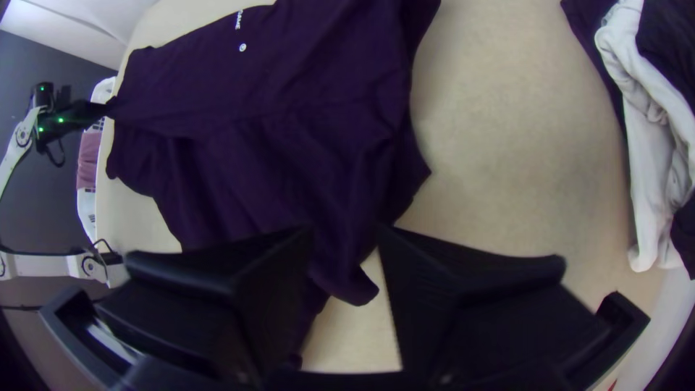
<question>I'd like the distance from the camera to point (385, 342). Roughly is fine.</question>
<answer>About 19 cm.</answer>
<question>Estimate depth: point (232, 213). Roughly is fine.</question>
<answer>Approximately 24 cm.</answer>
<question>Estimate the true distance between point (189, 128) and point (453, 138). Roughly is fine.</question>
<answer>Around 29 cm, point to point.</answer>
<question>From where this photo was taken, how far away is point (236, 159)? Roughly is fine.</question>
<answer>The camera is 23 cm from point (236, 159).</answer>
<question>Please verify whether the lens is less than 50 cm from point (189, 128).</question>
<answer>yes</answer>
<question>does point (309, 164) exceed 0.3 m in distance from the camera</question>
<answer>no</answer>
